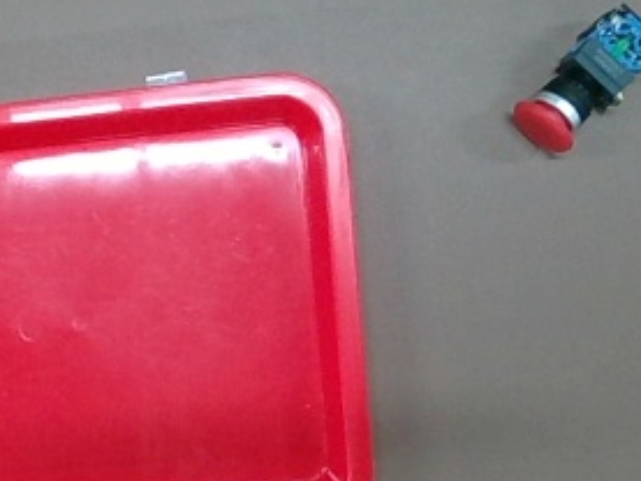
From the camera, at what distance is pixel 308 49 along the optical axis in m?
0.542

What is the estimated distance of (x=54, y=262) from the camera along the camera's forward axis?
525 mm

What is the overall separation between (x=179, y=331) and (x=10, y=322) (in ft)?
0.340

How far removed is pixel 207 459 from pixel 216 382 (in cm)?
4.8

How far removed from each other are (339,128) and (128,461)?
0.235 meters

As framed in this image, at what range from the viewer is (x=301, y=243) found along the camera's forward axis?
21.27 inches

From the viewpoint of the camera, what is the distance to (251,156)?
536 mm

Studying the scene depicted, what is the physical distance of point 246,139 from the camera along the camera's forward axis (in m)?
0.536

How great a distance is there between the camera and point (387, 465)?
1.816ft

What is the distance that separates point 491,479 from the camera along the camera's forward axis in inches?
22.06

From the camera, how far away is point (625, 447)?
1.862 ft

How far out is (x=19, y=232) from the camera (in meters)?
0.523

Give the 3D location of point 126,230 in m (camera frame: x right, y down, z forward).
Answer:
(-0.116, -0.006, 0.529)

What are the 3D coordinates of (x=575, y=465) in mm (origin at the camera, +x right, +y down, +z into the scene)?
(151, 137, 565)

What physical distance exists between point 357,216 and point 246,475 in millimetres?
170

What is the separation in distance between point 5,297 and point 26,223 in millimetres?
47

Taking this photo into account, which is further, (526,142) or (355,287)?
(526,142)

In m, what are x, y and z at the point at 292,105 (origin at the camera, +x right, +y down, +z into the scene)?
(-0.018, -0.076, 0.521)

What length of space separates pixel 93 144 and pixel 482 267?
242 mm
